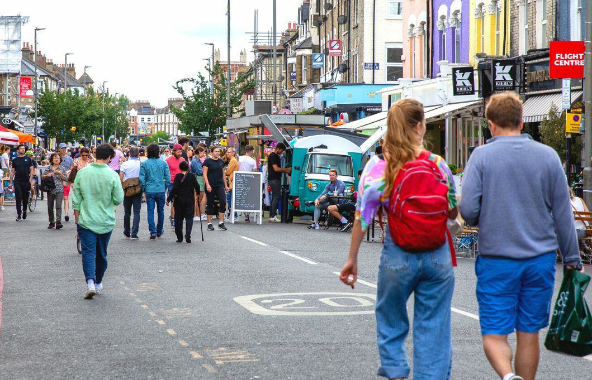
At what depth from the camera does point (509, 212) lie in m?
5.33

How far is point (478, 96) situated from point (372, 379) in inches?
986

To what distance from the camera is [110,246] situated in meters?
17.1

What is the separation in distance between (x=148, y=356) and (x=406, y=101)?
3.21 m

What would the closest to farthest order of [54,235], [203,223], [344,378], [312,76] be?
[344,378]
[54,235]
[203,223]
[312,76]

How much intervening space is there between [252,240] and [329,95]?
31288 millimetres

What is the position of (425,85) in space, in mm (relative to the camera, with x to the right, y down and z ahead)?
(4863, -3940, 37164)

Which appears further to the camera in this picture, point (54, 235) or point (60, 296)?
point (54, 235)

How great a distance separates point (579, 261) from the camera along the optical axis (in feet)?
17.7

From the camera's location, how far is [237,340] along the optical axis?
818 centimetres

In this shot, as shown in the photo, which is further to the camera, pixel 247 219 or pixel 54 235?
pixel 247 219

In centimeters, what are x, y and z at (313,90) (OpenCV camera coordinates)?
(104, -580, 5695)

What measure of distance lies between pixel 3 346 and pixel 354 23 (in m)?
46.9

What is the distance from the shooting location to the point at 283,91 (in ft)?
248

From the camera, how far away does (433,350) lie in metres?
5.29

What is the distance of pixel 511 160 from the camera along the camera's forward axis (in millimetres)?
5344

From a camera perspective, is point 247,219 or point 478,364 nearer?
point 478,364

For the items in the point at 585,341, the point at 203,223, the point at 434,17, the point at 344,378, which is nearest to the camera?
the point at 585,341

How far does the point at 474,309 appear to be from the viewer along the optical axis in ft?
33.4

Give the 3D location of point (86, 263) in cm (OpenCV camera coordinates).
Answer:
(-231, 81, 1081)

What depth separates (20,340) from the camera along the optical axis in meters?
8.30

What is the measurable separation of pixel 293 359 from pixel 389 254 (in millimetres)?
2292

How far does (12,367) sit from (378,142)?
1842 centimetres
